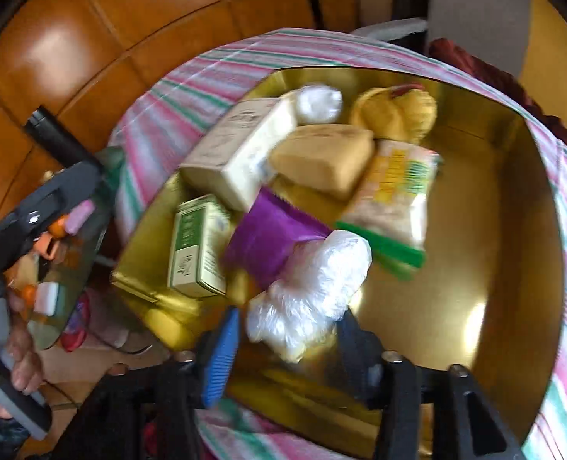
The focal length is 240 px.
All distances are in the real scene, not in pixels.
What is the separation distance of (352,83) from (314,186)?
0.14 meters

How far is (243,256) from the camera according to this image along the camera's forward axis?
0.14 m

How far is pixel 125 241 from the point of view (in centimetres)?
23.2

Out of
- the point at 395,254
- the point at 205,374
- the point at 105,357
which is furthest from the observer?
the point at 105,357

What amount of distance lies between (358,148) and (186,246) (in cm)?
14.1

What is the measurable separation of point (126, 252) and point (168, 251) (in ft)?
0.13

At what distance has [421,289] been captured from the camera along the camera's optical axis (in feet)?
0.43

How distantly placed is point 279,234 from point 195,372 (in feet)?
0.28

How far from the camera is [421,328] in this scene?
4.76 inches

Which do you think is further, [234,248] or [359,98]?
[359,98]

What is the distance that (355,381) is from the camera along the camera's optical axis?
0.07 meters

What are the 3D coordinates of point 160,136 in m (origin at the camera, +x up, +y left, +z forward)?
(0.158, 0.203, 0.334)

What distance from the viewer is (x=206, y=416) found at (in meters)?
0.13

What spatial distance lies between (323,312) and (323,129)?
5.90 inches

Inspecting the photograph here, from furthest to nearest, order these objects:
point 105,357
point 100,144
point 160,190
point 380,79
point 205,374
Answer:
point 105,357, point 100,144, point 380,79, point 160,190, point 205,374

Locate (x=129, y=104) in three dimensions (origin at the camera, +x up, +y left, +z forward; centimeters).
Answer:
(41.9, 49.6, 56.9)

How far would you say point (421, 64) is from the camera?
0.27 metres

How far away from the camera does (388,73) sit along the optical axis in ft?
0.60

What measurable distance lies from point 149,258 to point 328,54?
43.1 centimetres

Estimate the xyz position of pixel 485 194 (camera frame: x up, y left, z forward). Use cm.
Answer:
(3.5, -17.3, 14.8)

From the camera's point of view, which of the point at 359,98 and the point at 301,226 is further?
the point at 359,98

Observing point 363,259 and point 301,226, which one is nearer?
point 363,259

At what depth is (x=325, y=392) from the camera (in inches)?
4.61
